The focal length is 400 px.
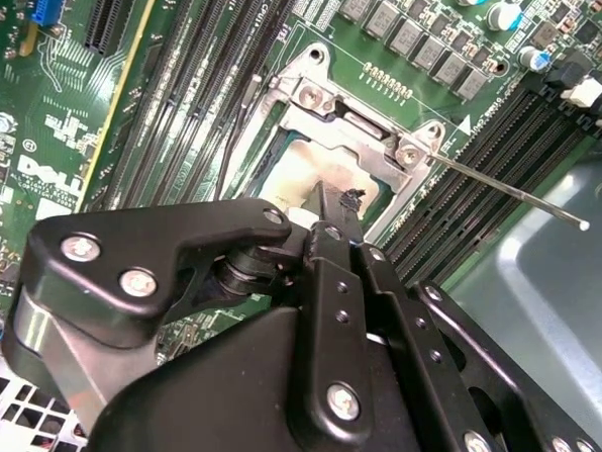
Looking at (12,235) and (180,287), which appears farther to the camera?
(12,235)

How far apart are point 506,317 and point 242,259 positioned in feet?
0.414

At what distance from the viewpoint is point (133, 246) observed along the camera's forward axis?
0.075 meters

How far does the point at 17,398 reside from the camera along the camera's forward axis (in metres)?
0.237

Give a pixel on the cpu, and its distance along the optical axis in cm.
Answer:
(295, 169), 16.1 cm

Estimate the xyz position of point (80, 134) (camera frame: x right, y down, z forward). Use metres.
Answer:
(-0.088, -0.036, 0.159)

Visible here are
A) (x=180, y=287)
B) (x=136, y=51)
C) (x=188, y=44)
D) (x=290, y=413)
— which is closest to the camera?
(x=290, y=413)

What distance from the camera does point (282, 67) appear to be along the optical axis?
14.7 cm

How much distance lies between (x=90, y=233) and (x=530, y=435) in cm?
9.5

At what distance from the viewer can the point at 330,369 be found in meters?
0.067

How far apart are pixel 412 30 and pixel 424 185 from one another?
0.064 metres

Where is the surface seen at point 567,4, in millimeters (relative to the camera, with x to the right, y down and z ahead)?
(93, -78, 139)

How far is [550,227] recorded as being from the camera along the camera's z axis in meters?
0.175

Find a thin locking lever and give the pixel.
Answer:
(515, 192)

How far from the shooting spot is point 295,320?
8.5cm

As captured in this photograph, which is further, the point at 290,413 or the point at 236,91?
the point at 236,91

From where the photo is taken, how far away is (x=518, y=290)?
0.172 metres

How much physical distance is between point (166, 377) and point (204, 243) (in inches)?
1.36

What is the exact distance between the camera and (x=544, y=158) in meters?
0.167
